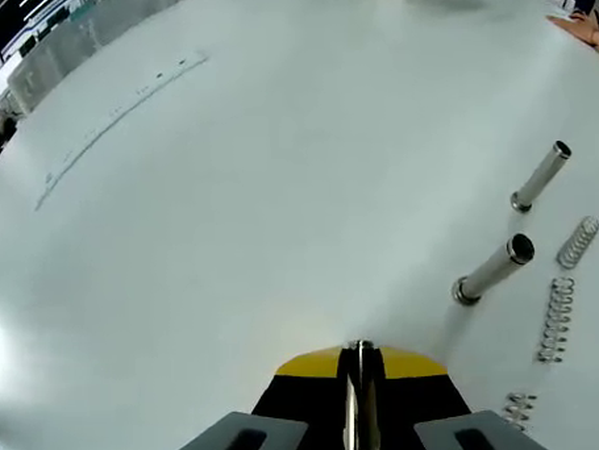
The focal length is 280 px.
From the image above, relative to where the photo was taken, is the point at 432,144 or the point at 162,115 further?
the point at 162,115

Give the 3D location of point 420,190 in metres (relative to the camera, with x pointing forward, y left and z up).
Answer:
(0.158, -0.073, 0.022)

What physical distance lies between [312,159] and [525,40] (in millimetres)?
478

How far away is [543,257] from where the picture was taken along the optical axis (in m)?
0.123

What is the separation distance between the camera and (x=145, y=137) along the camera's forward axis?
0.228 m

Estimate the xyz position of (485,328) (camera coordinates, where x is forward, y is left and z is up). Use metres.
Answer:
(0.113, -0.093, -0.054)

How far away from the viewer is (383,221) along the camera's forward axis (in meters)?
0.152

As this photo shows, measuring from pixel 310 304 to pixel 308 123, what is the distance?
5.21 inches

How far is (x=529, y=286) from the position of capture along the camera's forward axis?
0.383 ft

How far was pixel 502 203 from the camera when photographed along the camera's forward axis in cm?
14.5

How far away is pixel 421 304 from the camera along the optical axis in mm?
126

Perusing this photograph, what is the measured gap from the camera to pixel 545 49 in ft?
0.889

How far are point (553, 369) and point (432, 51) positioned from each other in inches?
12.73

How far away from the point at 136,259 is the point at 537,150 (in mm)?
317

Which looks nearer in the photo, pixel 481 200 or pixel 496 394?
pixel 496 394

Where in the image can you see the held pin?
[358, 401]

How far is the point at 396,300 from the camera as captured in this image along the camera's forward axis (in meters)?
0.129
